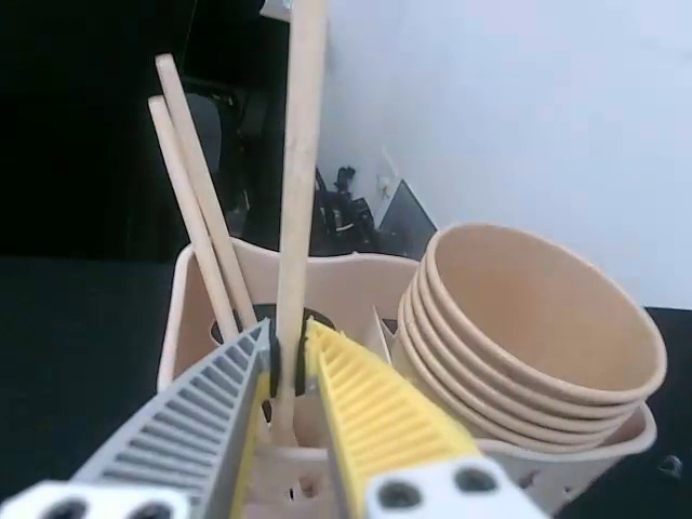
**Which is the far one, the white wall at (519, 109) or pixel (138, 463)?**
the white wall at (519, 109)

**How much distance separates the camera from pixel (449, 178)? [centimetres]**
101.6 centimeters

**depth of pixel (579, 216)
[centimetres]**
73.7 centimeters

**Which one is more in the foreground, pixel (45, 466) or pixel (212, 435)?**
pixel (212, 435)

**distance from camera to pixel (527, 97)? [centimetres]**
82.5 centimeters

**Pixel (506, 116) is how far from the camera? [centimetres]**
87.0 centimeters

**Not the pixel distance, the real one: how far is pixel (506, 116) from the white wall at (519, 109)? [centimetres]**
3.1 centimeters

